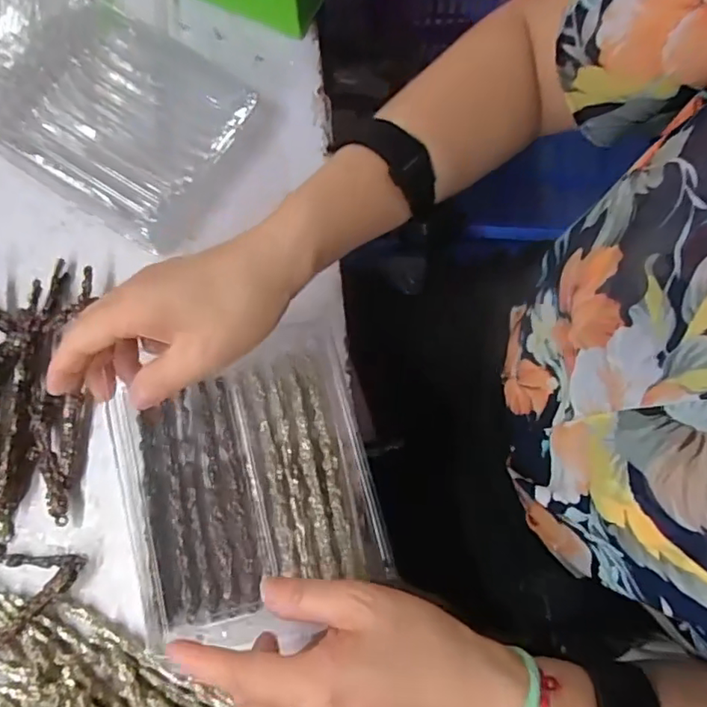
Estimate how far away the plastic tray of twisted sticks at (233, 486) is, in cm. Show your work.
Edges: (229, 370), (296, 651)
True size ≈ 18.9 cm
Size in pixels = √((296 - 229)² + (651 - 370)²) = 289 px
Focal length ≈ 570 px
Distance = focal length × true size / size in pixels = 570 × 18.9 / 289 = 37.3 cm
